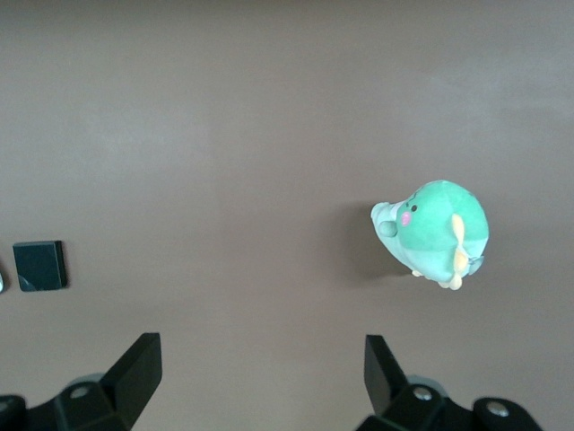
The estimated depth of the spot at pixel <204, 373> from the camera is 62 centimeters.
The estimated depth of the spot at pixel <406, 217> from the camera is 43 centimeters.
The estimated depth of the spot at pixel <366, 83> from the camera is 55 centimeters.
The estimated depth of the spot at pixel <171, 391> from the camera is 62 centimeters.
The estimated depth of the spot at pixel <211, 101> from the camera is 56 centimeters.
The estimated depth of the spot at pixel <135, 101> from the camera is 56 centimeters.
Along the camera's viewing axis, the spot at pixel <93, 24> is 55 centimeters out.
